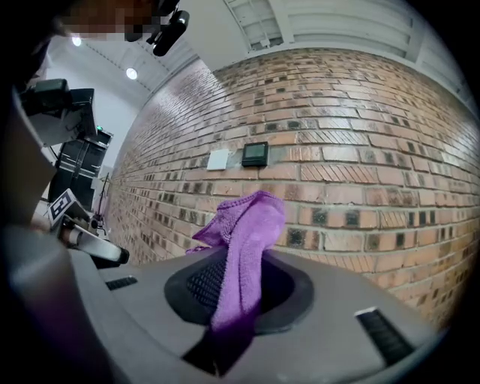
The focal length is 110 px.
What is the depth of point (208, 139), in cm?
50.8
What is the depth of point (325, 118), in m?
0.299
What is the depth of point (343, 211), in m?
0.221
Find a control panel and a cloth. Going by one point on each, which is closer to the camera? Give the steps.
Control panel: at (254, 154), depth ≈ 36.6 cm
Cloth: at (243, 240), depth ≈ 8.8 cm
Compare the depths: 8.8 < 36.6
Closer to the camera: cloth
